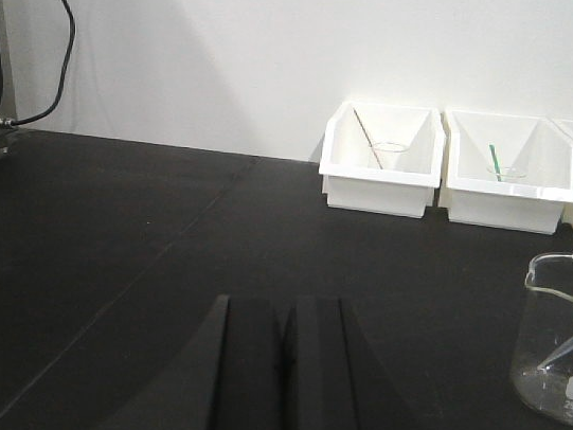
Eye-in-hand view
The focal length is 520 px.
### Give me the depth of the spot at pixel (197, 396). No need to be exact.
About 0.08 m from the camera.

### How far does the camera sit from the spot at pixel (75, 346)? No need to be exact.
Approximately 0.41 m.

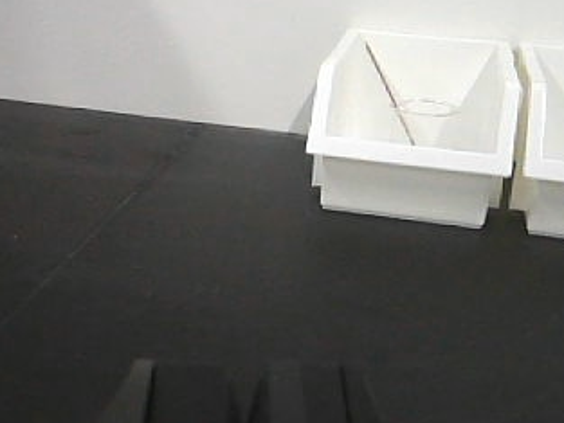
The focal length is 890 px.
### Give me the depth of the spot at pixel (402, 254). No need to be exact.
About 0.65 m from the camera.

### How far does the camera sit from the spot at pixel (500, 99)? No need to be exact.
Approximately 0.70 m.

